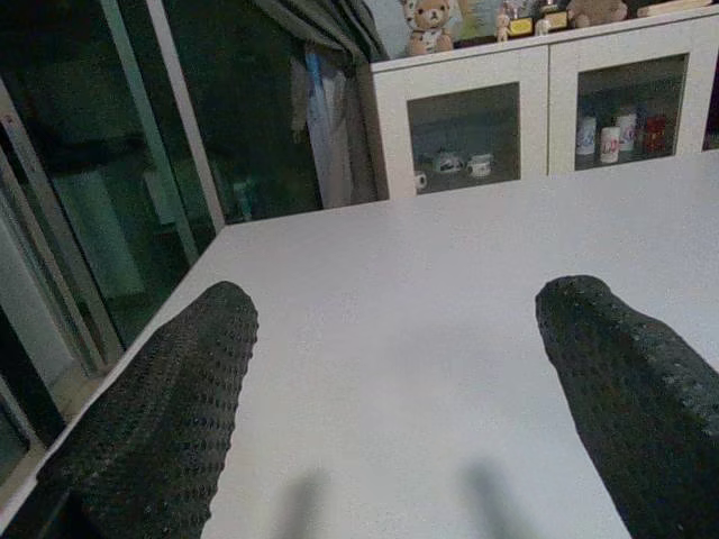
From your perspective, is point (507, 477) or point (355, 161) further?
point (355, 161)

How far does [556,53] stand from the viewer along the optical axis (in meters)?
0.89

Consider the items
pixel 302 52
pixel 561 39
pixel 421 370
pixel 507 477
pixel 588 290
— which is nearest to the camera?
pixel 588 290

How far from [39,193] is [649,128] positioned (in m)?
1.56

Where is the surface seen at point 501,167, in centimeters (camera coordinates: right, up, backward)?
(30.8, 22.6, -98.7)

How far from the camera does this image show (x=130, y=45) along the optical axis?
3.855 feet

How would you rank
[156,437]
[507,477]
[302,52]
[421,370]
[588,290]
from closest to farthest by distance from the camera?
[156,437] < [588,290] < [507,477] < [421,370] < [302,52]

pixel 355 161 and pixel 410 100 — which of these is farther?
pixel 355 161

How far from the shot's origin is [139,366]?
0.07 metres

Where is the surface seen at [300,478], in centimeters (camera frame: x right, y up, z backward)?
(-2.9, -10.2, -22.4)

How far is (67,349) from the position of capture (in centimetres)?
144.8

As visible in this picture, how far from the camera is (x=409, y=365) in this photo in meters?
0.29

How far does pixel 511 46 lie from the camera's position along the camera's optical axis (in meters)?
0.89

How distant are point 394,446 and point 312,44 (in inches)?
44.73

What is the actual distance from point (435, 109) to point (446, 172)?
5.31 inches

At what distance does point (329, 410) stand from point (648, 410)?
0.22 meters

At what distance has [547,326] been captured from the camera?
3.88 inches

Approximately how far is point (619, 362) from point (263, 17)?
1284 millimetres

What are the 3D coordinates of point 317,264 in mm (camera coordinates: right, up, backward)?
(-44, 8, -477)

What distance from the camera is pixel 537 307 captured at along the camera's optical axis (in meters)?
0.10

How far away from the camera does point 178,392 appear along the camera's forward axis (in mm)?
66

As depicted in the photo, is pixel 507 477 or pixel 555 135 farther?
pixel 555 135
